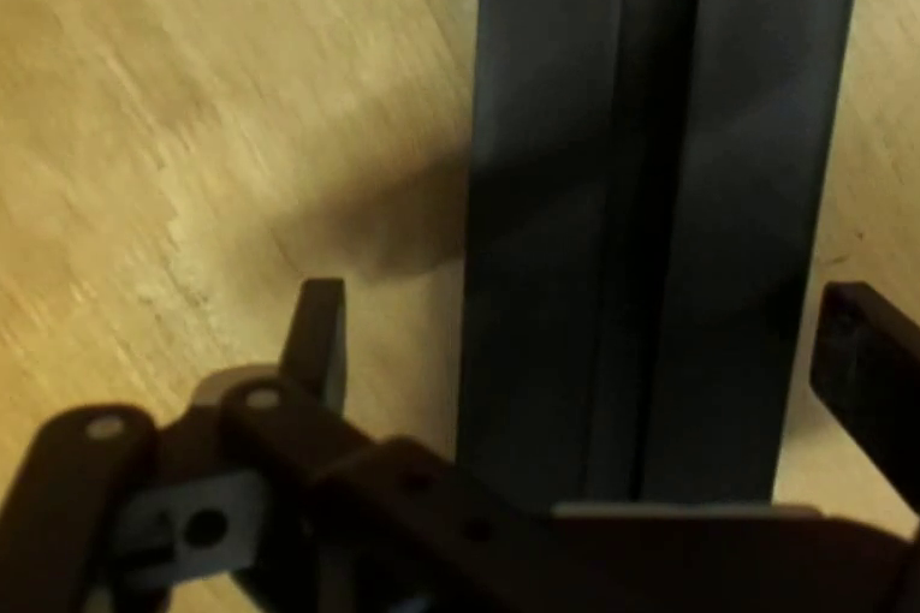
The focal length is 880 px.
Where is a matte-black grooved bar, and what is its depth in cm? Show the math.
Position in the image: (546, 113)
Endpoints: (467, 196), (817, 215)
Apparent size = sqrt((817 - 467)**2 + (215 - 196)**2) = 351 px
Real size ~ 6.1 cm
Distance from the camera = focal length * real size / apparent size = 880 * 6.1 / 351 = 15.3 cm
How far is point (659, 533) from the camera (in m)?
0.09
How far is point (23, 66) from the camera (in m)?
0.19
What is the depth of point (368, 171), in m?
0.18
